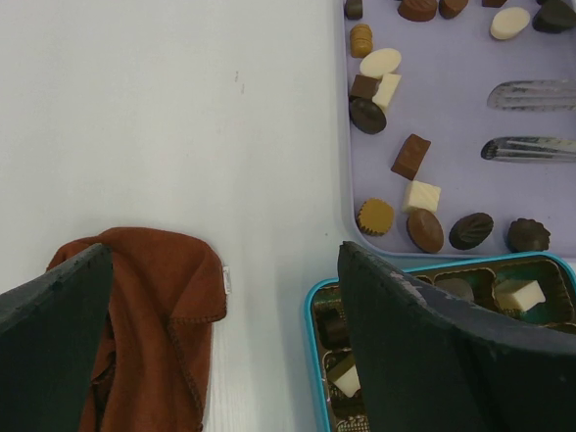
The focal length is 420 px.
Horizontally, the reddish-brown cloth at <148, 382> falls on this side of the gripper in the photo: left
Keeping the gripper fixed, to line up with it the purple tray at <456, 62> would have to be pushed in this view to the left.
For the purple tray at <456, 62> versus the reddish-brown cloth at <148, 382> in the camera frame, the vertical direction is up.
